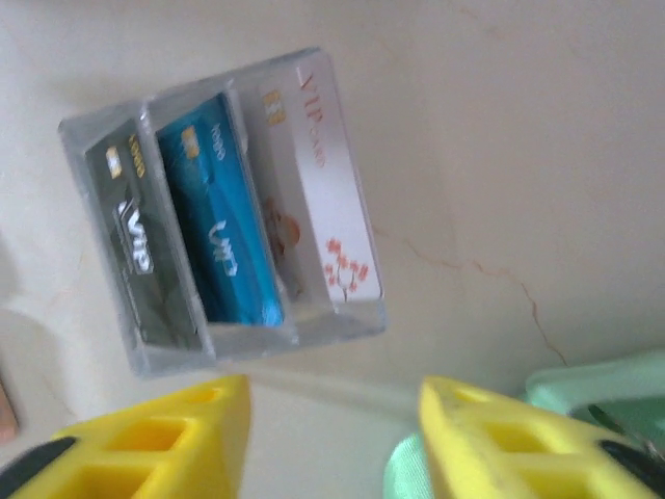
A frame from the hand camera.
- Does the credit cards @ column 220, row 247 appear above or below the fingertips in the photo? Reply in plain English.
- The credit cards @ column 220, row 247 appears above the fingertips in the photo.
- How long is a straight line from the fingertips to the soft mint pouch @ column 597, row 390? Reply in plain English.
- The distance separating the soft mint pouch @ column 597, row 390 from the fingertips is 14.9 cm.
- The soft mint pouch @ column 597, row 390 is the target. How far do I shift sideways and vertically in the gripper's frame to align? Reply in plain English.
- To line the gripper up with the soft mint pouch @ column 597, row 390 in its own frame, it should move 11.7 cm right and 6.5 cm down.
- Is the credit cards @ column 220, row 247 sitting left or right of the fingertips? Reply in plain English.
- From the hand's current position, the credit cards @ column 220, row 247 is to the left.
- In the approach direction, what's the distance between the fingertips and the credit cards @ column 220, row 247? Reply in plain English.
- Projected onto the approach axis, the distance from the fingertips to the credit cards @ column 220, row 247 comes to 7.6 cm.
